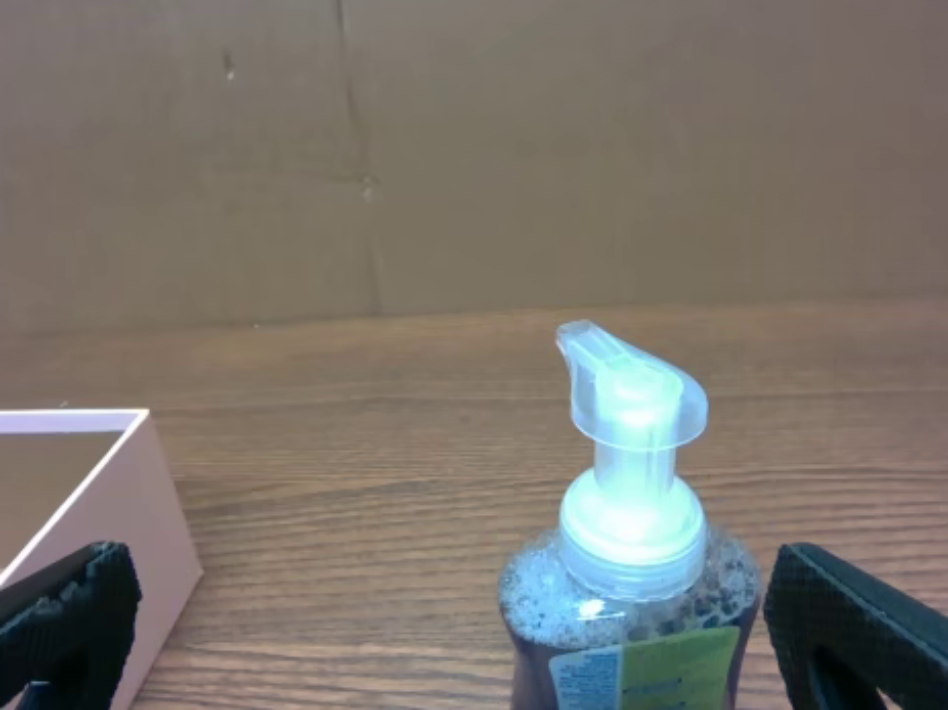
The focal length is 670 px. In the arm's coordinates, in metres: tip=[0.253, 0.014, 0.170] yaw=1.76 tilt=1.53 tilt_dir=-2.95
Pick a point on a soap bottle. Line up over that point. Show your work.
Soap bottle: pixel (629, 567)
Spot straight below the gripper: below the picture
Error right in the picture ≈ 0.047 m
Error up in the picture ≈ 0.068 m
Picture right, in the arm's axes = (cos(yaw), sin(yaw)) = (cos(1.76), sin(1.76)) = (-0.188, 0.982)
Picture up, in the arm's axes = (-sin(yaw), cos(yaw)) = (-0.982, -0.188)
Move = error right · picture right + error up · picture up = 0.047 · (-0.188, 0.982) + 0.068 · (-0.982, -0.188) = (-0.076, 0.033) m
Target = tip + move = (0.253, 0.014) + (-0.076, 0.033) = (0.177, 0.047) m
Distance to move = √((-0.076)² + 0.033²) = 0.083 m
Lined up before the move (within 0.02 m)? 0.083 ≥ 0.02, so no
